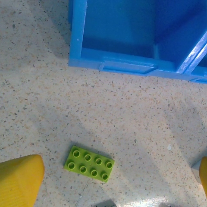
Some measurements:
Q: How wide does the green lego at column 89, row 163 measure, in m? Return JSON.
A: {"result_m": 0.031}
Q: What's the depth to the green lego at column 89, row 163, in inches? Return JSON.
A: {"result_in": 8.9}
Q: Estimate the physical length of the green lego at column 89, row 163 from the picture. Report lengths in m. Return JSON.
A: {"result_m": 0.063}
